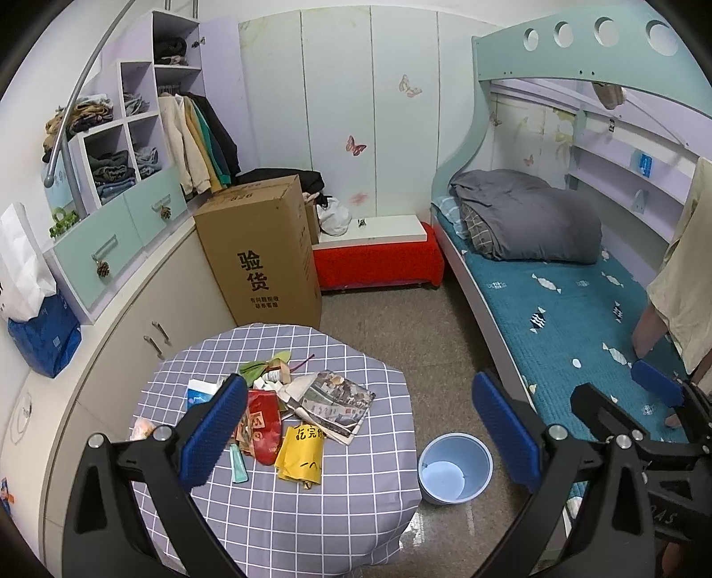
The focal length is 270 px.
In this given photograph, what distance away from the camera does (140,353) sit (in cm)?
68.4

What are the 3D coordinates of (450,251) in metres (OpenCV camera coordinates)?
(0.522, -0.263, 1.490)

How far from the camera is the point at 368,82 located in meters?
1.231

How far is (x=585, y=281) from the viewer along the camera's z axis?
1.078 m

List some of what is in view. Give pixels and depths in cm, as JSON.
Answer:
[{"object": "folded newspaper", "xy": [338, 400], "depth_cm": 44.1}, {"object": "blue bin", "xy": [454, 467], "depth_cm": 89.3}, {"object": "bunk bed", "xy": [579, 303], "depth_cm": 96.6}, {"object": "little table", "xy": [347, 480], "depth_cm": 34.7}]

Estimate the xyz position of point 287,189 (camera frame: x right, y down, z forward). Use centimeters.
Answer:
(-29.8, -45.5, 106.1)

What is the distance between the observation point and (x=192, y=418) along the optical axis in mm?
74

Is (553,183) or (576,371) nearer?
(576,371)

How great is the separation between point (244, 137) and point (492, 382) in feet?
5.774

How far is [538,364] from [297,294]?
1.087 metres

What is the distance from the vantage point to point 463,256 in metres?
1.327

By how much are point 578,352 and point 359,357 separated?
860mm

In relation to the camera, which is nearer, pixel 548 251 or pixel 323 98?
pixel 548 251

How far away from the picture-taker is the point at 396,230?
163.1cm

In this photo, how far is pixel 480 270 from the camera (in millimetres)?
1197

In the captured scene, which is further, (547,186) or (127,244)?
(547,186)

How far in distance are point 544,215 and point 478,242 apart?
1.318ft

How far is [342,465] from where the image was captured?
14.43 inches
